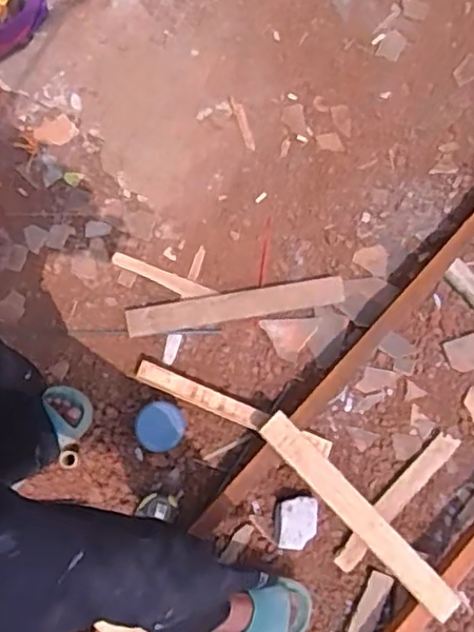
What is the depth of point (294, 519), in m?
1.27
